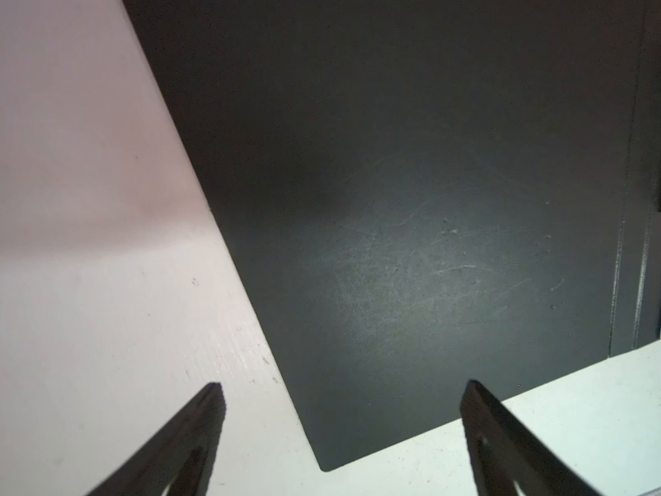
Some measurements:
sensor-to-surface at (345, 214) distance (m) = 0.147
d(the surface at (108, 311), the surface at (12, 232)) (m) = 0.050
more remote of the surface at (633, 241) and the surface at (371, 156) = surface at (633, 241)
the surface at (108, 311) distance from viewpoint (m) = 0.145
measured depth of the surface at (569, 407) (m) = 0.226
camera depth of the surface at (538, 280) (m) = 0.180
